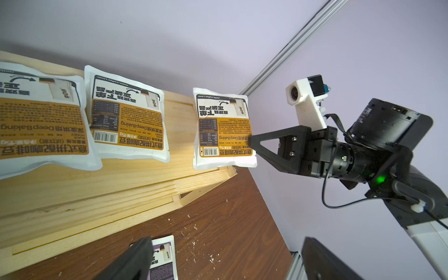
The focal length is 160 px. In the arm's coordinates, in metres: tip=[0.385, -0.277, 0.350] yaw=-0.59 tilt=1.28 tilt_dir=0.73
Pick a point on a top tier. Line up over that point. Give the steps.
Top tier: pixel (72, 184)
Going straight down, the gripper lands at: (107, 277)
Gap right in the picture ≈ -0.093 m
Gap up in the picture ≈ 0.051 m
Picture right, in the arm's axes = (cos(yaw), sin(yaw)) = (cos(-0.59), sin(-0.59)) = (0.831, -0.556)
Picture up, in the arm's axes = (-sin(yaw), cos(yaw)) = (0.556, 0.831)
Move = gap right × picture right + gap up × picture up = -0.093 × (0.831, -0.556) + 0.051 × (0.556, 0.831) = (-0.049, 0.094) m
Goal = tip + move = (0.385, -0.277) + (-0.049, 0.094) = (0.336, -0.183) m
Distance to move = √((-0.049)² + 0.094²) = 0.106 m
Already lined up (within 0.02 m)? 0.106 ≥ 0.02, so no
